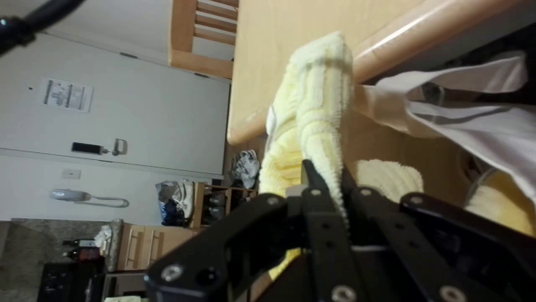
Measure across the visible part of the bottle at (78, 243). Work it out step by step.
Real span ≈ 20.8 cm
Edge pixels: (62, 243), (94, 243)
Apparent span = 94 − 62 = 32 px
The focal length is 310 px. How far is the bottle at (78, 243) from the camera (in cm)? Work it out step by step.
Distance = focal length × real span ÷ apparent span = 310 × 20.8 ÷ 32 = 201.5 cm
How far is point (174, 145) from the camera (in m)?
2.575
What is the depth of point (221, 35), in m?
0.851
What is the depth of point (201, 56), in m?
0.760
